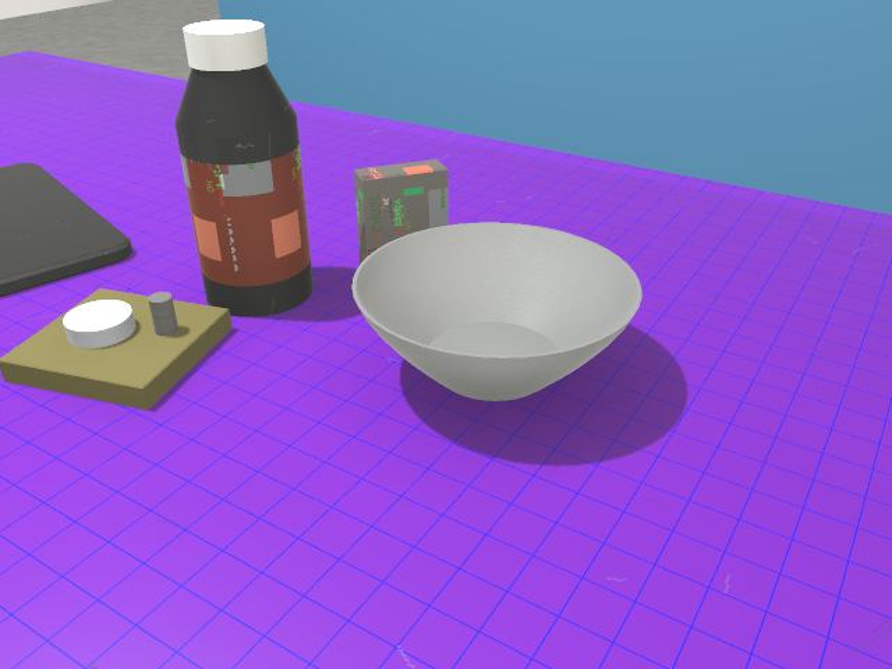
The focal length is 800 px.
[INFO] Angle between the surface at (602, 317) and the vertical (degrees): 38
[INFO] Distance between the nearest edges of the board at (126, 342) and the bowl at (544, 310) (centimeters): 6.6
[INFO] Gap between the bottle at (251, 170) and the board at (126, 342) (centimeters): 0.9
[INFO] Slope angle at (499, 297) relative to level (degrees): 48
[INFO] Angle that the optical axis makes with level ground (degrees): 31
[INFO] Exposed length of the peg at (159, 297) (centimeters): 1.5
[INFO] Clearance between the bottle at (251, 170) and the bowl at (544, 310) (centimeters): 4.4
